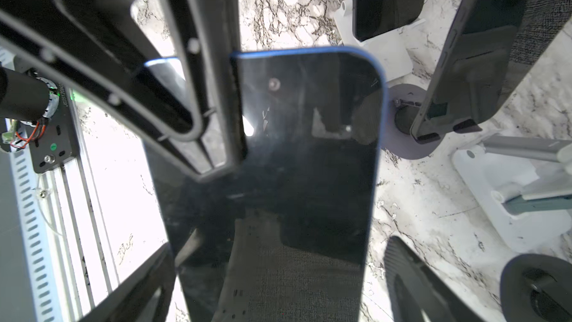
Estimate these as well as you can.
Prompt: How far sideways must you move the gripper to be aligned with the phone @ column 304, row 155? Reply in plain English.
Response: 1cm to the right or so.

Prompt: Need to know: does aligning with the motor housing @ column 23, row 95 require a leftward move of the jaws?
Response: Yes

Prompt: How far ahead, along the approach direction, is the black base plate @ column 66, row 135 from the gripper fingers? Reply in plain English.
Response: About 22cm along the axis.

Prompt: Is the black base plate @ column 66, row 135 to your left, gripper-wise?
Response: Yes

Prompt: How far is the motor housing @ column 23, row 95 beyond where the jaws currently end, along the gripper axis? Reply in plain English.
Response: Roughly 23cm ahead of the tips.

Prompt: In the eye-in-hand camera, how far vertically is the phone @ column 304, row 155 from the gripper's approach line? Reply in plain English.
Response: Just 6cm up.

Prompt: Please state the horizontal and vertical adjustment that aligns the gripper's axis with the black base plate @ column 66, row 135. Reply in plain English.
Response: It's 30cm to the left and 6cm down.

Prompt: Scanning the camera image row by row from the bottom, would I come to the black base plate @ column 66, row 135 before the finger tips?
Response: No.

